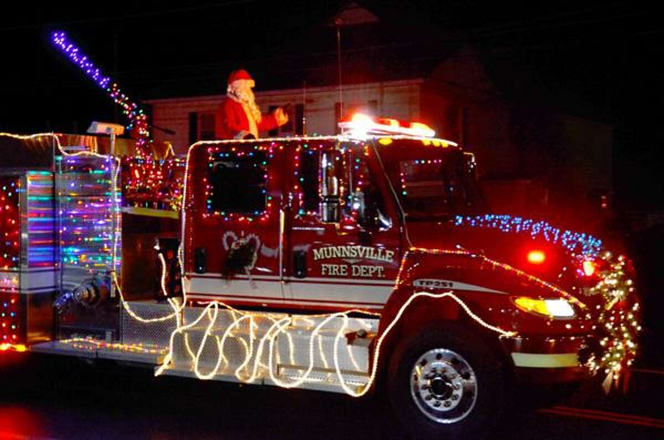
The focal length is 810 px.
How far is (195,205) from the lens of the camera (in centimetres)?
793

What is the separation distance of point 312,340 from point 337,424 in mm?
852

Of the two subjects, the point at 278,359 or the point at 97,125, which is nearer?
the point at 278,359

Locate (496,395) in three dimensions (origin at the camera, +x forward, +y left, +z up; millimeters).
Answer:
(6320, -1283, -1364)

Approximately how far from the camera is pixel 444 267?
6.70m

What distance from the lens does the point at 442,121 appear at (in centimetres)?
2261

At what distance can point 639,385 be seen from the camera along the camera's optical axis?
357 inches

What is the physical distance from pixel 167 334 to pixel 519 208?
51.4ft

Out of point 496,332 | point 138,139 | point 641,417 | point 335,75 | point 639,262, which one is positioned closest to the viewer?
point 496,332

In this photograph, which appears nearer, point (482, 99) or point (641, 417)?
point (641, 417)

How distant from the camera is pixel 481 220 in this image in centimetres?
706

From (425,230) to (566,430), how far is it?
2186mm

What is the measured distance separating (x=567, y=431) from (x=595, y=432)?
0.76ft

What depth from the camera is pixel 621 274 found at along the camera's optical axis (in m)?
6.84

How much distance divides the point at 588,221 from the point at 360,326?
997cm

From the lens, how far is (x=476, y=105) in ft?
81.0

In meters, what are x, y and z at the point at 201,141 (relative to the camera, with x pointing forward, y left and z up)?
(8.08, 1.30, 0.78)

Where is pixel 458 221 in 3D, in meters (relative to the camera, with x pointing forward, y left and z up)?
(7.11, -1.11, -0.01)

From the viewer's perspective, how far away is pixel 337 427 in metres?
7.30

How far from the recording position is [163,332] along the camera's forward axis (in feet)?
26.5

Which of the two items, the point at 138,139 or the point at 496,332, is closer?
the point at 496,332

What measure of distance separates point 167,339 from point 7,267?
2115 millimetres

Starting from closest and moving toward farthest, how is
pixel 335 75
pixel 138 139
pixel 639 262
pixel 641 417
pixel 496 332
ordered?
pixel 496 332 < pixel 641 417 < pixel 138 139 < pixel 639 262 < pixel 335 75
